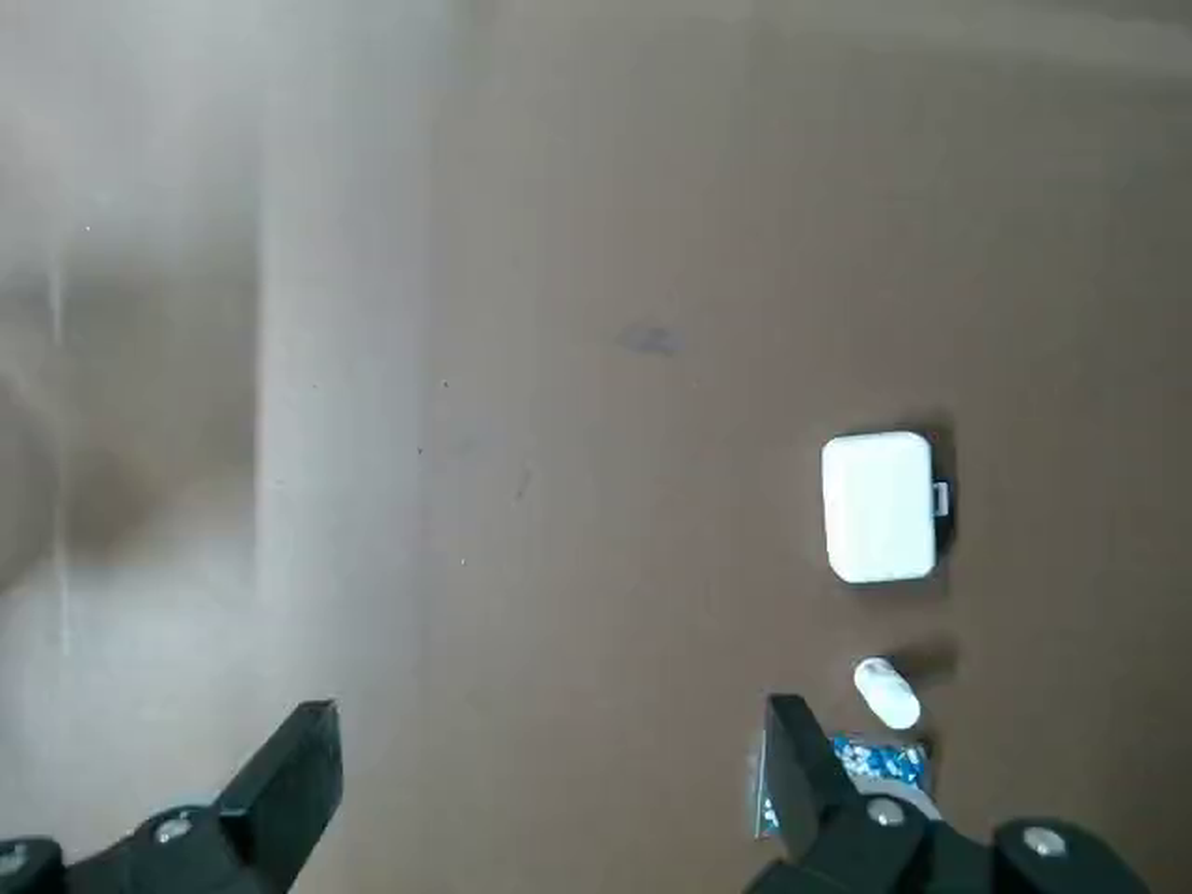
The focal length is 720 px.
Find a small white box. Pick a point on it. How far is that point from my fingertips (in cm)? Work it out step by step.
Where the fingertips would meet: at (558, 702), depth ≈ 15.6 cm
Small white box: at (883, 501), depth ≈ 51.9 cm
Forward = object depth − fingertip depth = 51.9 − 15.6 = 36.3 cm
Right of the fingertips ≈ 21.4 cm
Down from the fingertips ≈ -1.7 cm
Distance = √(forward² + right² + down²) = √(36.3² + 21.4² + (-1.7)²) = 42.2 cm
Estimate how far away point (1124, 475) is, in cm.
54.8
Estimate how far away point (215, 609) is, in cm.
58.4
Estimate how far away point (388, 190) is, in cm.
53.9
